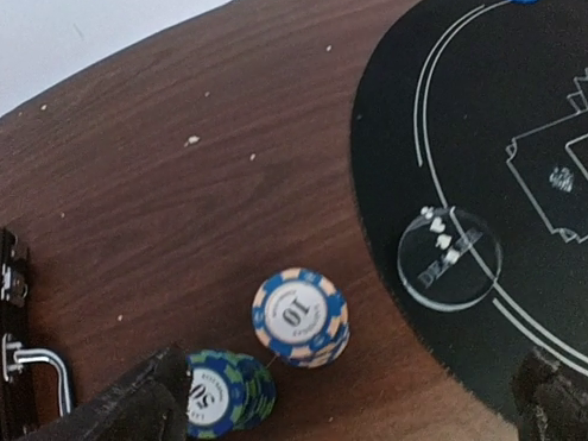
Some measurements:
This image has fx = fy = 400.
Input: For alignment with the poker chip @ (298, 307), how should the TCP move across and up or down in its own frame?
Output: 2.3 centimeters to the left, 3.8 centimeters down
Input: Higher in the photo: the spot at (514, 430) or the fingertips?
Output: the fingertips
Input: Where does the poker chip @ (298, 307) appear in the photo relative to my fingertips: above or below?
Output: above
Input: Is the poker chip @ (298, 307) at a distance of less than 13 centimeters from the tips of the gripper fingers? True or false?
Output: true
